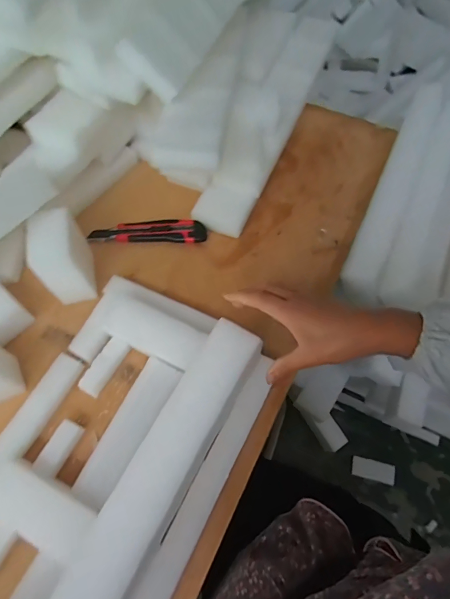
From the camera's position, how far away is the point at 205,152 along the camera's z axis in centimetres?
41.6

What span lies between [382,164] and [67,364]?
0.602 metres

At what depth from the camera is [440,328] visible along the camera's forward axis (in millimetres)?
317

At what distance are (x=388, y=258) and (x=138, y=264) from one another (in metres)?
0.387

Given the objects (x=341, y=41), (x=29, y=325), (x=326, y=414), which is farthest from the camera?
(x=341, y=41)

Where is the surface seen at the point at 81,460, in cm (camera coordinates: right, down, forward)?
(-16.9, 18.9, 43.1)

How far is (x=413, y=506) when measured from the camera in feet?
3.208

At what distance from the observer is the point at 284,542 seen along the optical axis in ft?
1.204

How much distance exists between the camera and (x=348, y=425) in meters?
1.058

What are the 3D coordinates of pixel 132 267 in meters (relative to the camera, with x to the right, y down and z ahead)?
(-0.139, -0.048, 0.553)

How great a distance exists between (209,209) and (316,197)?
188 millimetres

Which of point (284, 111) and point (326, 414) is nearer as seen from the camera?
point (284, 111)

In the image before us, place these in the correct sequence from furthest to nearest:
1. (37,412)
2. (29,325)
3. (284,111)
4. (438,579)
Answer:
(284,111), (29,325), (37,412), (438,579)

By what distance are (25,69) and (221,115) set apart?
273 millimetres

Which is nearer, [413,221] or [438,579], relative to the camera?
[438,579]

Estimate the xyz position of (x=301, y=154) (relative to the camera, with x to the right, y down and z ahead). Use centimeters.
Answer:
(13.8, -26.3, 66.3)

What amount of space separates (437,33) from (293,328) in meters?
1.795

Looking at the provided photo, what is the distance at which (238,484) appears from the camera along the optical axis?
17.03 inches

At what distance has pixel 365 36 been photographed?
1.280 m

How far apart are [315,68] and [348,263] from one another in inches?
15.20

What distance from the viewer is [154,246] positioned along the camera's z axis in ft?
1.865

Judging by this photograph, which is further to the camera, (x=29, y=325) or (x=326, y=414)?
(x=326, y=414)

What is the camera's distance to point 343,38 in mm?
1321
